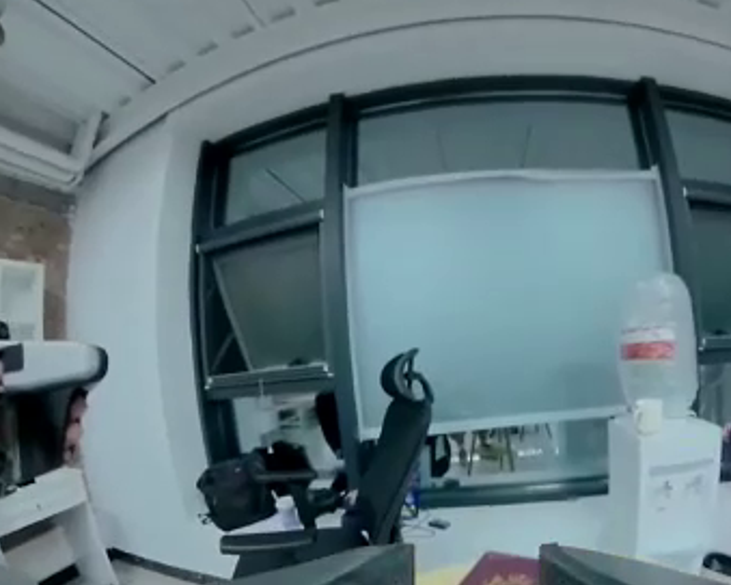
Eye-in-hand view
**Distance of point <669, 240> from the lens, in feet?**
3.8 feet, roughly.

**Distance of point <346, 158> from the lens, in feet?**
6.1 feet, roughly.

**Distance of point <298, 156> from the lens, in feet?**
7.0 feet, roughly.

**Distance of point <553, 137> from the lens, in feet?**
5.2 feet, roughly.

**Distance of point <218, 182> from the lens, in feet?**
7.5 feet, roughly.

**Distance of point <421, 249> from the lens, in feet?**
5.4 feet, roughly.

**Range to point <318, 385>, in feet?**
That's 5.3 feet.

